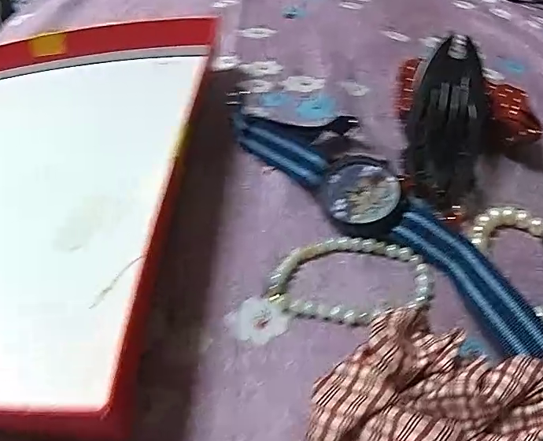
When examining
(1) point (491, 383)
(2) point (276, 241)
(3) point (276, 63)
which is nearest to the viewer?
(1) point (491, 383)

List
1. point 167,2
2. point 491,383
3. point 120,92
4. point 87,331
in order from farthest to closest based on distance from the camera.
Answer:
point 167,2 > point 120,92 > point 87,331 > point 491,383

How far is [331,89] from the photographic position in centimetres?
32.1

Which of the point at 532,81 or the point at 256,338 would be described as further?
the point at 532,81

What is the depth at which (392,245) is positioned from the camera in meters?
0.22

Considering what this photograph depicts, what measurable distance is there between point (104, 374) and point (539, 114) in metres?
0.34

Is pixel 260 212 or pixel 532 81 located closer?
pixel 260 212

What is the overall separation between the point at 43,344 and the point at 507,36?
47.3 cm

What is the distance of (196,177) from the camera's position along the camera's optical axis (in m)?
0.26

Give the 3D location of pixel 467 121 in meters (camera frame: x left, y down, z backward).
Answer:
(-0.104, -0.059, -0.248)

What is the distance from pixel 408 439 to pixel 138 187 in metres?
0.17

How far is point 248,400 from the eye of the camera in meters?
0.17

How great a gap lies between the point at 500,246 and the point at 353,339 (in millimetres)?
100

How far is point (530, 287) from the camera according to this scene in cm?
21.0

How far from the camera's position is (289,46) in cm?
36.7

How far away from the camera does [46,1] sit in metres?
0.47

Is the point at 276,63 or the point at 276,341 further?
the point at 276,63

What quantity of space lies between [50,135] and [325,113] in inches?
6.56

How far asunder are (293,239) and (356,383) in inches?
3.66

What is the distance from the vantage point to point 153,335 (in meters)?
0.19

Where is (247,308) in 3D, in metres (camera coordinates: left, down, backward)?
(0.010, 0.036, -0.199)

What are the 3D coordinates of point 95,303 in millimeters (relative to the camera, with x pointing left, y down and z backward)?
(72, 31, -188)

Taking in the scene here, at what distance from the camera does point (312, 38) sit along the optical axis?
37.9 centimetres
